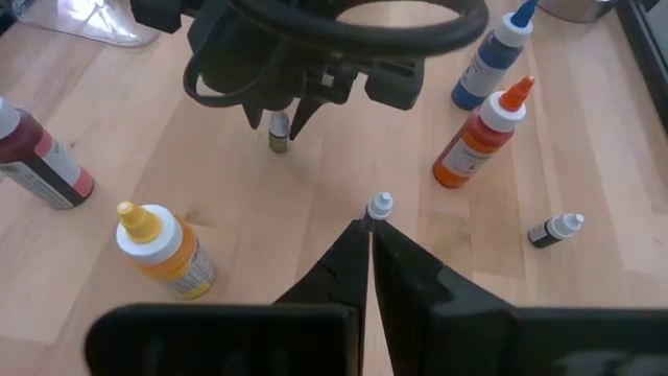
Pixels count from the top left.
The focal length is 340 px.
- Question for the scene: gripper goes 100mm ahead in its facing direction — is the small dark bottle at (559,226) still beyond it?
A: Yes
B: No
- A
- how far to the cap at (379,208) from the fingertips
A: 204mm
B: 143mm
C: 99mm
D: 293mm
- B
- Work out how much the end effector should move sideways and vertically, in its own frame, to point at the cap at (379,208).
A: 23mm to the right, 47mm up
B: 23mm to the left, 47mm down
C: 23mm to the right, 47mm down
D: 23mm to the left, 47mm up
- C
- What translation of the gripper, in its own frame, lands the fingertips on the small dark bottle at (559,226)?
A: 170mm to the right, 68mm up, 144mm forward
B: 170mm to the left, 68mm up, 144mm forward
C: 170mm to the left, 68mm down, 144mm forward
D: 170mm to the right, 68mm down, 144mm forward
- D
